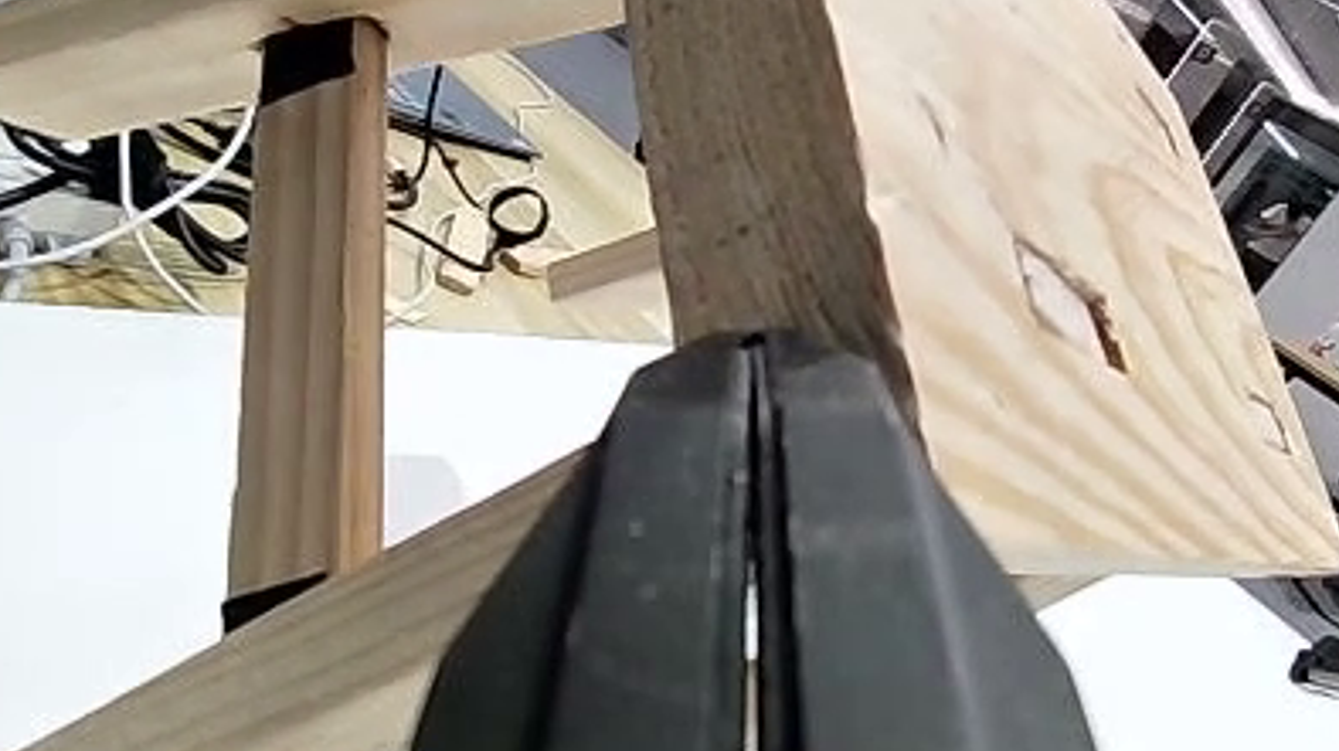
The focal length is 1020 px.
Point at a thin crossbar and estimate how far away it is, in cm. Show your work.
Location: (314, 310)
Opposite edges: (248, 316), (383, 323)
Size in pixels = sqrt((383 - 248)^2 + (323 - 316)^2) = 135 px
Real size: about 2.4 cm
Depth = focal length * real size / size in pixels = 1020 * 2.4 / 135 = 18.1 cm
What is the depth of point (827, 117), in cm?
10.5
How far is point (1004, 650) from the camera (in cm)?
6.2
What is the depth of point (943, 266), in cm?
10.9
